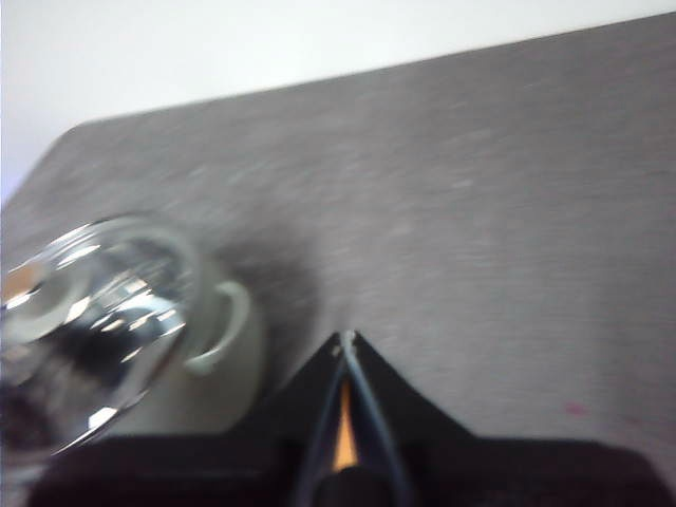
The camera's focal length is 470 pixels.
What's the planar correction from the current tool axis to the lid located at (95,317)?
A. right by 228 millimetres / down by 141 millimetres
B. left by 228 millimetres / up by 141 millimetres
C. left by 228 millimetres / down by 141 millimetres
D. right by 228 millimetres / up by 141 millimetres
C
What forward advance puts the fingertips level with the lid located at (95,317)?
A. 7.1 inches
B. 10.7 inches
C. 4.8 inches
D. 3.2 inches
B
